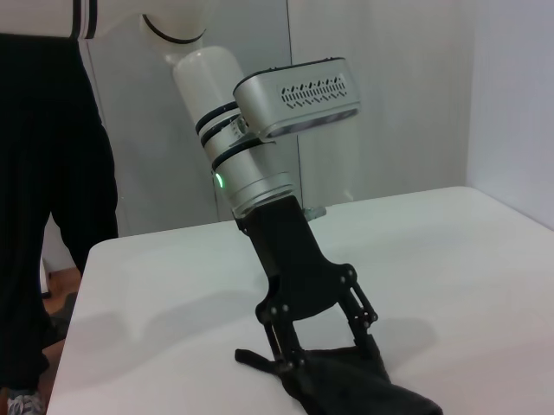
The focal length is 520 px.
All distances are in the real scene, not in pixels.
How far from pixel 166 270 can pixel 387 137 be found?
0.865 meters

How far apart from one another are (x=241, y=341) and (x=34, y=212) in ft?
3.240

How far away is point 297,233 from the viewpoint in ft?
1.292

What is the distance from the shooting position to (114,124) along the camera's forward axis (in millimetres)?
1785

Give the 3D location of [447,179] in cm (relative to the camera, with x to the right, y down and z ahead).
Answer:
(35.5, -6.5, 113.8)

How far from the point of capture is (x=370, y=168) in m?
1.474

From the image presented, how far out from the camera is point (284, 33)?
1.850m

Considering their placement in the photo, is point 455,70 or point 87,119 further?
point 87,119

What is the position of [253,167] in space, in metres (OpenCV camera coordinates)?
(-0.022, -0.032, 0.391)

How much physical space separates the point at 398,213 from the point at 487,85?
0.219m

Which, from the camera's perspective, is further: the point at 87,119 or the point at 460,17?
the point at 87,119

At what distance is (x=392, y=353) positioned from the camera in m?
0.467

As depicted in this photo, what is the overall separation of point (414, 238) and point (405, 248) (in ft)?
0.108

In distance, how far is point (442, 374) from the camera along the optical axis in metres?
0.437

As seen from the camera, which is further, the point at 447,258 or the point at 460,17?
the point at 460,17

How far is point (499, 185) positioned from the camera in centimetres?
75.2

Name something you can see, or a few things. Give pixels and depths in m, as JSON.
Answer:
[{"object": "rag", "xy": [363, 389], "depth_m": 0.386}]

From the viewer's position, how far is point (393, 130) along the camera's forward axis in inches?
51.84
